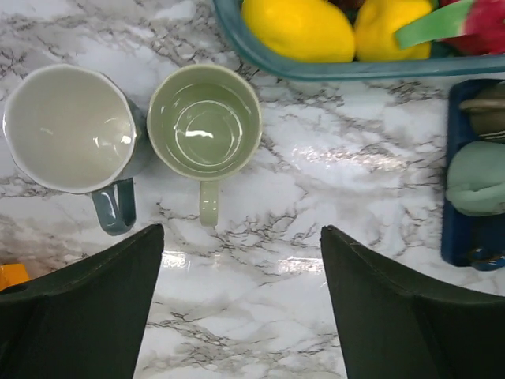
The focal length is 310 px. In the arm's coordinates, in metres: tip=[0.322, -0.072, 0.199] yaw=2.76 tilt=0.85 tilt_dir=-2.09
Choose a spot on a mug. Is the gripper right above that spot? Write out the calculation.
Mug: pixel (99, 134)
Spot straight below the gripper: (224, 204)
Gap right in the picture ≈ -0.120 m
Gap up in the picture ≈ 0.070 m
Picture right, in the arm's axes = (cos(yaw), sin(yaw)) = (cos(2.76), sin(2.76)) = (-0.928, 0.372)
Picture up, in the arm's axes = (-sin(yaw), cos(yaw)) = (-0.372, -0.928)
Move = gap right × picture right + gap up × picture up = -0.120 × (-0.928, 0.372) + 0.070 × (-0.372, -0.928) = (0.085, -0.110) m
Goal = tip + move = (0.322, -0.072) + (0.085, -0.110) = (0.407, -0.182) m
Distance to move = √(0.085² + (-0.110)²) = 0.139 m
Lined up (within 0.02 m)? 0.139 ≥ 0.02, so no
